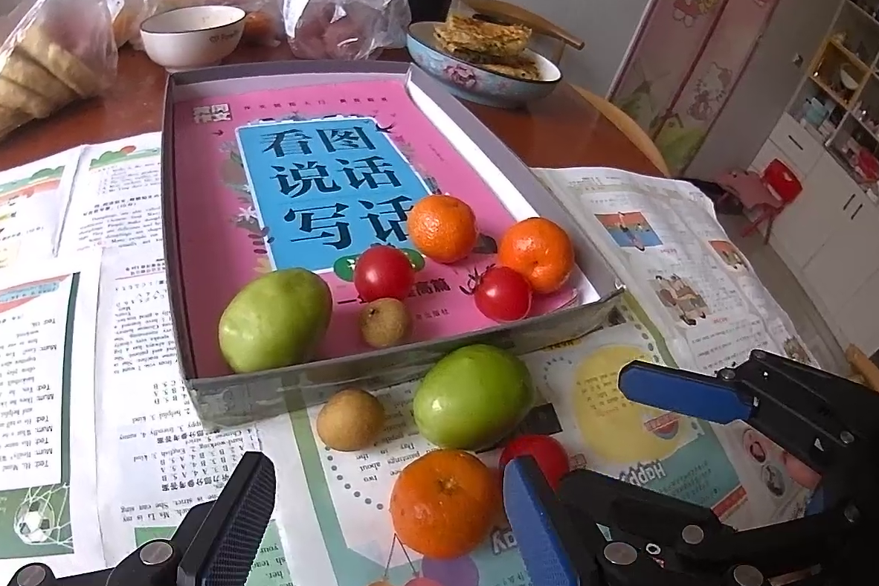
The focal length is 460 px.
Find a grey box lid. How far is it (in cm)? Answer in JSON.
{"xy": [394, 357], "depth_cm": 18.1}
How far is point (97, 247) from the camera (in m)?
0.23
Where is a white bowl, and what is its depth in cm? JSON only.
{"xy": [190, 34], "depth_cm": 32.5}
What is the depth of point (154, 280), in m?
0.22
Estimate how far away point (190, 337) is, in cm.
19.4
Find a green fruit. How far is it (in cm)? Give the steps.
Position in the image: (276, 319)
Opposite edges: (218, 330), (333, 308)
Span in the image = √((333 − 218)² + (330 − 308)²) = 117 px
Real span ≈ 4.6 cm
Depth = focal length × real span / span in the image = 460 × 4.6 / 117 = 18.1 cm
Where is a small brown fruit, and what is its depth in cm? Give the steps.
Position in the image: (385, 322)
Opposite edges: (360, 328), (410, 318)
Span in the image = √((410 − 360)² + (328 − 318)²) = 51 px
Real span ≈ 2.2 cm
Depth = focal length × real span / span in the image = 460 × 2.2 / 51 = 19.8 cm
